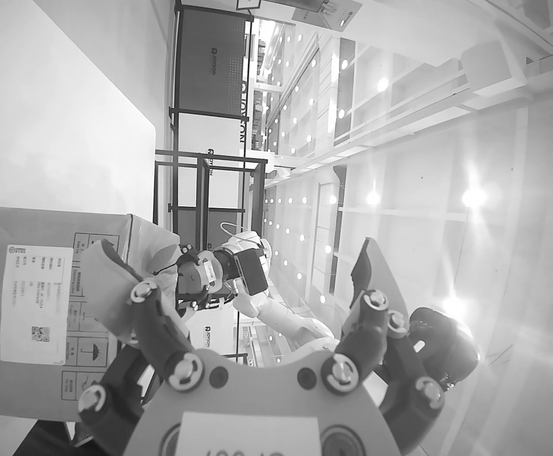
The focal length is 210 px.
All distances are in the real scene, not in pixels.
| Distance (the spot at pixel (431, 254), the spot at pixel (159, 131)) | 4.94 m |
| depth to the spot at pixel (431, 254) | 3.77 m |
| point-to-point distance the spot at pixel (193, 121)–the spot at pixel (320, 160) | 4.06 m |
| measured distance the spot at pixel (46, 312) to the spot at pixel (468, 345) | 0.82 m |
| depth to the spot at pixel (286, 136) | 7.11 m |
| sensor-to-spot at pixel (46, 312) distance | 0.21 m |
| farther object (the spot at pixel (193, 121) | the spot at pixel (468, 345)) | The spot at pixel (193, 121) |
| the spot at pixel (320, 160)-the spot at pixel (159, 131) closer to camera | The spot at pixel (159, 131) |
